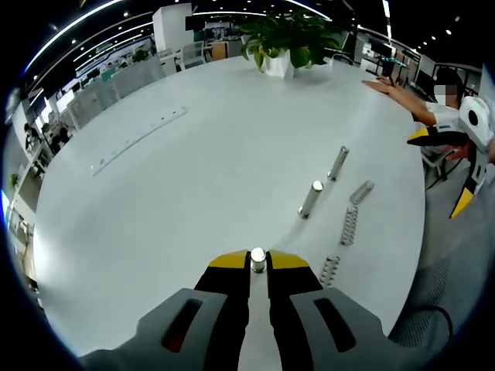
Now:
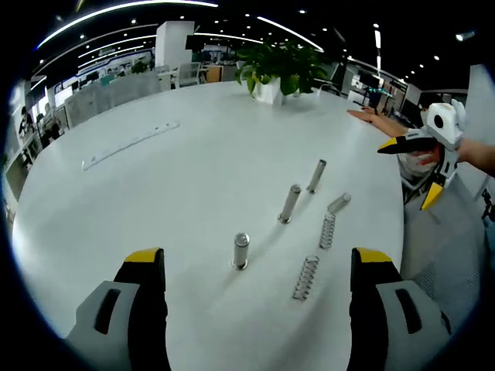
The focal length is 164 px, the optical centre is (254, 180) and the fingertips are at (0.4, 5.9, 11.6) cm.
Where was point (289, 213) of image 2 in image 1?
[310, 209]
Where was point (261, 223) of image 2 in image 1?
[280, 219]
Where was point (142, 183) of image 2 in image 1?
[154, 182]
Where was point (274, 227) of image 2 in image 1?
[294, 224]
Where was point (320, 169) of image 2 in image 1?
[342, 157]
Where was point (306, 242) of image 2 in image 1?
[327, 238]
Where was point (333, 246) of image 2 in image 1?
[354, 242]
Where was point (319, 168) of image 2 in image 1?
[340, 156]
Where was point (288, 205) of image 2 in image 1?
[308, 201]
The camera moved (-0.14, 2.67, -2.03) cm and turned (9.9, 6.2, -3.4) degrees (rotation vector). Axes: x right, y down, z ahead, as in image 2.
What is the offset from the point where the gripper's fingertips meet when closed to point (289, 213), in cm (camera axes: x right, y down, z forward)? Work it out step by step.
In image 1: (310, 209)
Lens distortion: small
With the camera's turn undone = (310, 209) rotated by (-9.9, -6.2, 3.4) degrees = (290, 241)
Shift in y = 241 - 213 = 28 px
Pixels from centre = 241 - 180 = 61 px
Depth = (focal length * move down - pixels from centre * move ahead) / shift = (164 * 2.67 - 61 * (-2.03)) / 28 = (437.88 - (-123.83)) / 28 = 561.71 / 28 = 20.1 cm
Right of the camera ≈ 4.4 cm
Down from the camera ≈ 4.2 cm
From the fingertips = (right, down, depth) - fingertips = (4.4, 4.2, 20.1) - (0.4, 5.9, 11.6) = (4.0, -1.7, 8.5) cm
If I closed now, would that point be between the fingertips? no
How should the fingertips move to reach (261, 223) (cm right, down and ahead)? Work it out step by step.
In image 1: (280, 219)
Lens distortion: small
With the camera's turn undone = (280, 219) rotated by (-9.9, -6.2, 3.4) degrees = (260, 251)
Shift in y = 251 - 223 = 28 px
Pixels from centre = 251 - 180 = 71 px
Depth = (focal length * move down - pixels from centre * move ahead) / shift = (164 * 2.67 - 71 * (-2.03)) / 28 = (437.88 - (-144.13)) / 28 = 582.01 / 28 = 20.8 cm
Right of the camera ≈ 0.8 cm
Down from the camera ≈ 5.6 cm
From the fingertips = (right, down, depth) - fingertips = (0.8, 5.6, 20.8) - (0.4, 5.9, 11.6) = (0.4, -0.3, 9.2) cm
If I closed now, would that point be between the fingertips? no
